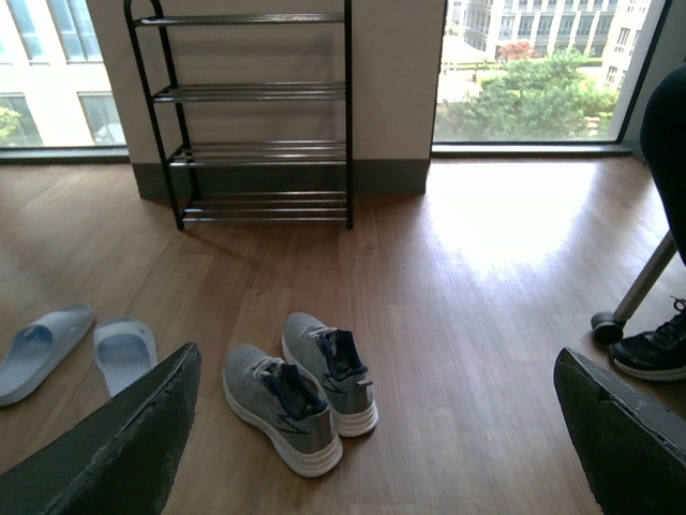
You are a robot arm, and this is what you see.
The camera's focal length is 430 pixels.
how far away is the surface at (215, 348) from the camera in this shot

about 0.813 metres

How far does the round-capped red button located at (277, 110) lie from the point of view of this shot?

The camera can't see the round-capped red button from here.

How far away does the chair caster located at (608, 327) sit from the point where this was shot?

about 0.824 metres

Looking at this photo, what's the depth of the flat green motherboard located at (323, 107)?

I'd need a view that shows the flat green motherboard, and this one doesn't.

I'd like the distance from the camera to the black shoe located at (654, 355).

about 0.769 metres

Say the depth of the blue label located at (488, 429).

This image doesn't seem to have a blue label in it.

